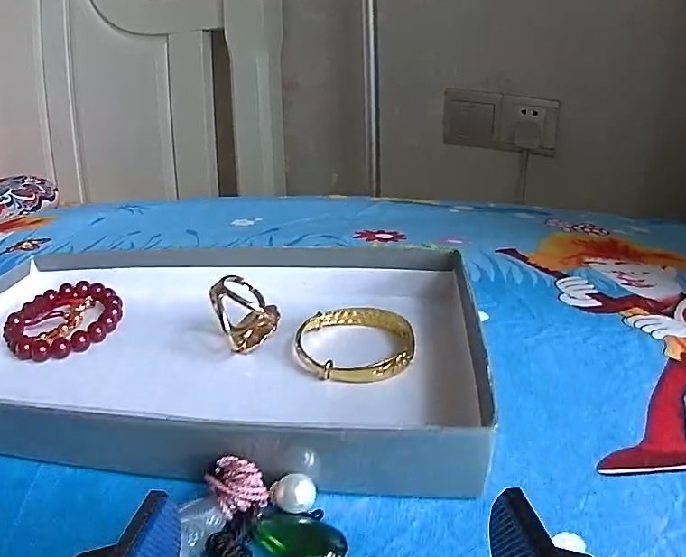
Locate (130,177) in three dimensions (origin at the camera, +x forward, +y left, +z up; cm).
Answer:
(100.2, 40.1, 20.3)

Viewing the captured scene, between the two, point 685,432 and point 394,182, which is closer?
point 685,432

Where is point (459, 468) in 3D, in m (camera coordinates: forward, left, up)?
(0.177, -0.040, -0.063)

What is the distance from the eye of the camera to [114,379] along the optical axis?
0.847 feet

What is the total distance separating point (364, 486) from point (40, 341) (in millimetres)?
200

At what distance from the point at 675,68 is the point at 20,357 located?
2.883ft

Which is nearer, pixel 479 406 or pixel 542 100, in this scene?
pixel 479 406

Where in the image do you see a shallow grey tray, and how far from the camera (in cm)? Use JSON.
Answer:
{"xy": [189, 440], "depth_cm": 18.3}

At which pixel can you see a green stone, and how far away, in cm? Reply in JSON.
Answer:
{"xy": [301, 543], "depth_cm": 15.9}

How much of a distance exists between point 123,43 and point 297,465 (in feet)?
3.152

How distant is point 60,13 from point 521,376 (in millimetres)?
1092

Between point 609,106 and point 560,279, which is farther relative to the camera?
point 609,106

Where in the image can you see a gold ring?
(243, 313)

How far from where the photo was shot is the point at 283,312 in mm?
314

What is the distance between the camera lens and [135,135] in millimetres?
966

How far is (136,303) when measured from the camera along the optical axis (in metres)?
0.330

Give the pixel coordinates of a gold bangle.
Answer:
(356, 345)

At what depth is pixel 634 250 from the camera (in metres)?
0.447

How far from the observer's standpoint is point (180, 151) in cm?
95.1

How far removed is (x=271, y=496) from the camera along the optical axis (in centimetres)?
17.8

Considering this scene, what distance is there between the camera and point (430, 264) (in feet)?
1.076

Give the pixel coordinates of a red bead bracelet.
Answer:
(62,318)
